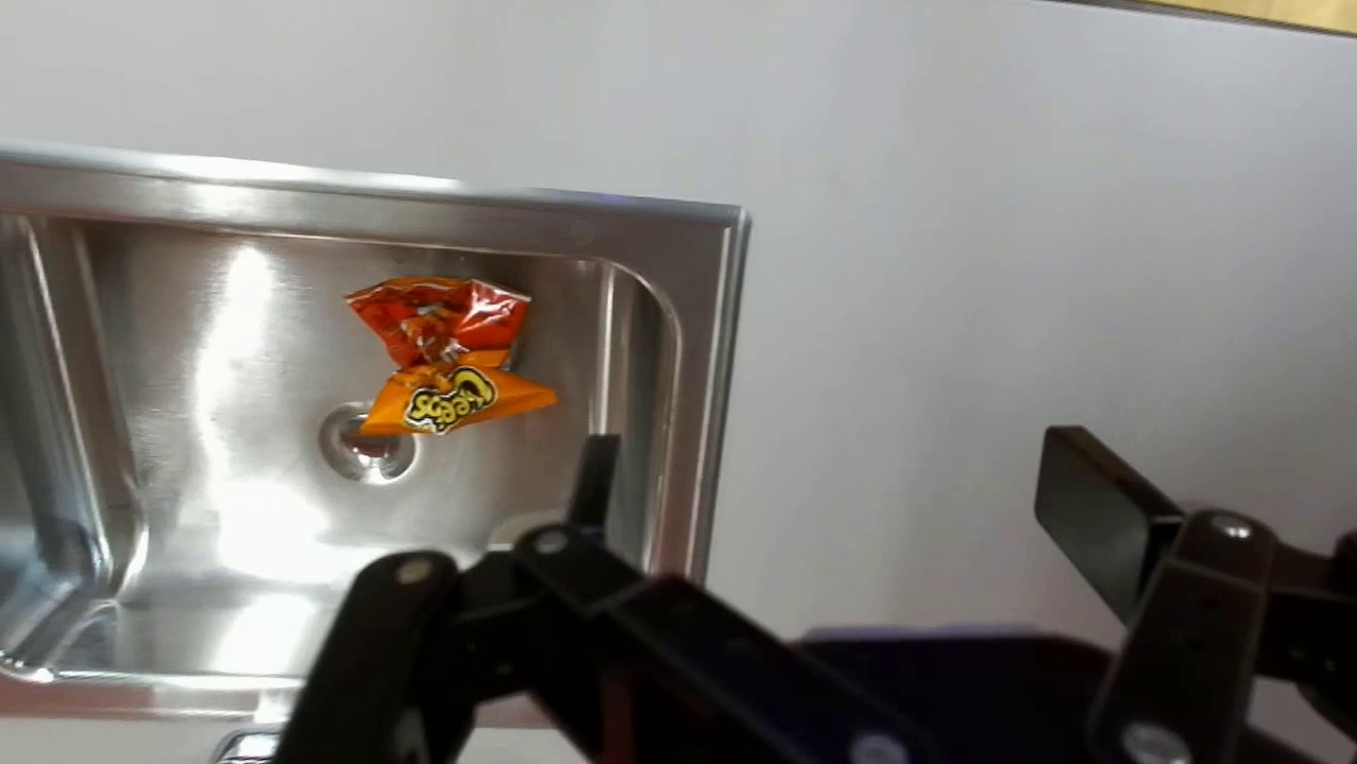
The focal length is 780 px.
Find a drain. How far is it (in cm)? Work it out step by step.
Pixel: (369, 457)
Opposite edges: (323, 420), (402, 474)
Size in pixels = sqrt((402 - 323)**2 + (474 - 420)**2) = 96 px
Real size ~ 6.7 cm
Distance from the camera = focal length * real size / size in pixels = 780 * 6.7 / 96 = 54.4 cm
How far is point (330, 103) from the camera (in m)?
0.38
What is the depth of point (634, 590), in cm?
9.7
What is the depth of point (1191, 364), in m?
0.45
